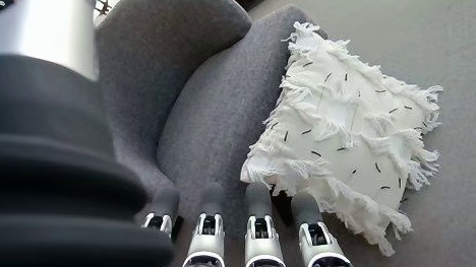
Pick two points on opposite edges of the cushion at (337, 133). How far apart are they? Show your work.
True span ≈ 39.6 cm
Endpoints: (277, 104), (429, 178)
Span in the image = √((429 - 277)² + (178 - 104)²) = 169 px
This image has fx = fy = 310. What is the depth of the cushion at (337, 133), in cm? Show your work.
Distance = focal length × true span / span in the image = 310 × 39.6 / 169 = 72.6 cm
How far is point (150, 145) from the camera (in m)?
1.22
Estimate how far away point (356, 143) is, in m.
0.68
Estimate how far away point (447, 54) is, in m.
0.87
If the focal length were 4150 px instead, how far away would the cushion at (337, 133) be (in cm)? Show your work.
Distance = focal length × true span / span in the image = 4150 × 39.6 / 169 = 972.4 cm
